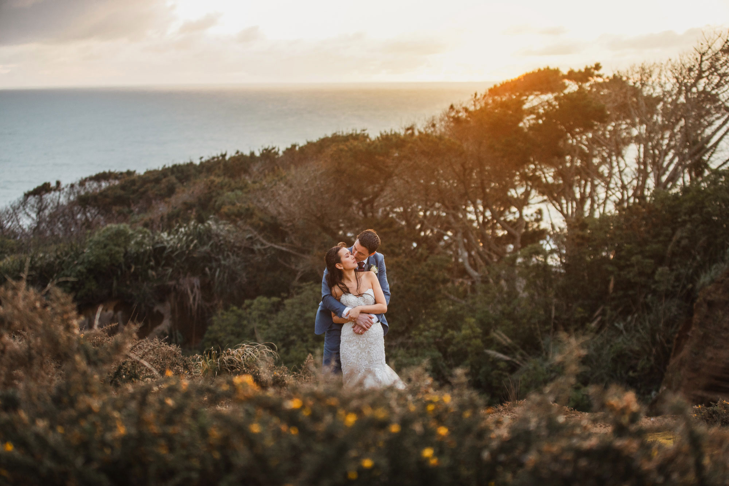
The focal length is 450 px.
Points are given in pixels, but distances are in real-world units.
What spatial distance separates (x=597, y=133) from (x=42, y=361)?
47.6ft

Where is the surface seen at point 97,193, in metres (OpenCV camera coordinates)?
(-10.60, -1.97, 17.91)

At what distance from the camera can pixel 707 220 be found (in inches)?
304

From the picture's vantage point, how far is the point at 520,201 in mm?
13953

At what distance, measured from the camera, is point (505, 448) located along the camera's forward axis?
1.94 m

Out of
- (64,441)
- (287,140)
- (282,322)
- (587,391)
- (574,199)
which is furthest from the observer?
(287,140)

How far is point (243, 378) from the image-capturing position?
2109 mm

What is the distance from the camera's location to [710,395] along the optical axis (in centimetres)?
526

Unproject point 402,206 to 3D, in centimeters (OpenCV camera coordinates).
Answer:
(106, -102, 1269)

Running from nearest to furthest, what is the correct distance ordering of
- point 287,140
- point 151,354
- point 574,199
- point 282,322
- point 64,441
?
point 64,441
point 151,354
point 282,322
point 574,199
point 287,140

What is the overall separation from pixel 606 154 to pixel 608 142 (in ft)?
2.38

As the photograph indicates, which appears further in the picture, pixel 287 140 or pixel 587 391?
pixel 287 140

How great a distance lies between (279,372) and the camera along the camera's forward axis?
14.1ft

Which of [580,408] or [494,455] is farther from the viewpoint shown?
[580,408]

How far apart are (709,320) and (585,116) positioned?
7.31 m

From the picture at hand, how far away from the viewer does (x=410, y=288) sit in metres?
9.22

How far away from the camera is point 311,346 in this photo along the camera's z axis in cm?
866

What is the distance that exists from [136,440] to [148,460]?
0.10 meters

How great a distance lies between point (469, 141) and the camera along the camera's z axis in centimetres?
1285

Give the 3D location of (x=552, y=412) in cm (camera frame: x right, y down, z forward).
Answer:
(83, 75, 200)

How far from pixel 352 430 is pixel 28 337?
2.19 meters

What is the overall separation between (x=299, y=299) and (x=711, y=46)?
449 inches
